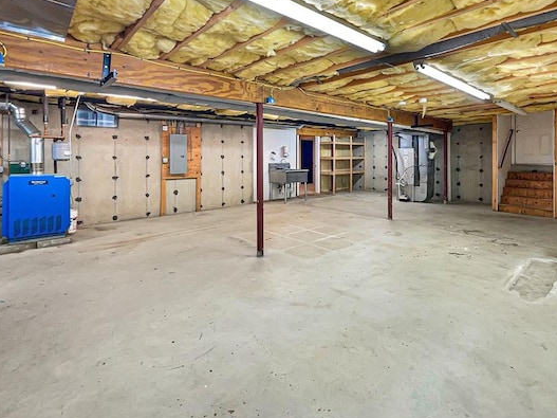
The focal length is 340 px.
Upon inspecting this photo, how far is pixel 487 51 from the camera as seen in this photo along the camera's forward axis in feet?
10.3

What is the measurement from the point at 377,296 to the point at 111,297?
226cm

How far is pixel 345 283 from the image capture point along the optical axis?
3120mm

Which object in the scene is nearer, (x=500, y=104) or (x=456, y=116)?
(x=500, y=104)

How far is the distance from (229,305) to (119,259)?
2002mm

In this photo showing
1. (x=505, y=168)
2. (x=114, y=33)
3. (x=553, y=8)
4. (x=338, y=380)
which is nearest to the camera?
(x=338, y=380)

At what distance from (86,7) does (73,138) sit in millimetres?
4309

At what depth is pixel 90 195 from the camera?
20.5ft

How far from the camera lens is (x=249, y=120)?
25.7ft

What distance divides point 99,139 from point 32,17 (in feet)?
14.0

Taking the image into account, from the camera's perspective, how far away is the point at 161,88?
141 inches

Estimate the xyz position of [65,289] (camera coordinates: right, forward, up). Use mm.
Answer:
(-1916, 3148, -727)

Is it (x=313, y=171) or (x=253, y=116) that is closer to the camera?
(x=253, y=116)

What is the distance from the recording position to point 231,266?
374 centimetres

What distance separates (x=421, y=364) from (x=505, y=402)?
1.39 ft

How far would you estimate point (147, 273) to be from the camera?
3.55 metres

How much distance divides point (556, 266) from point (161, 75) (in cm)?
463

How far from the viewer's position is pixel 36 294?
9.95 feet

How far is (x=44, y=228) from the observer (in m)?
4.78

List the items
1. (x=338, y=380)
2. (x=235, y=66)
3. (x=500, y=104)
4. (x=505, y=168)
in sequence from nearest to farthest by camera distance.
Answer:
1. (x=338, y=380)
2. (x=235, y=66)
3. (x=500, y=104)
4. (x=505, y=168)

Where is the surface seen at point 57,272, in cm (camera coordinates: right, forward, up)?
(-228, 363, -66)

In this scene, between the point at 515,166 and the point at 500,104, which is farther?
the point at 515,166

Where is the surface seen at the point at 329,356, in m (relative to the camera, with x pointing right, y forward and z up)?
(0.30, 1.97, -0.87)
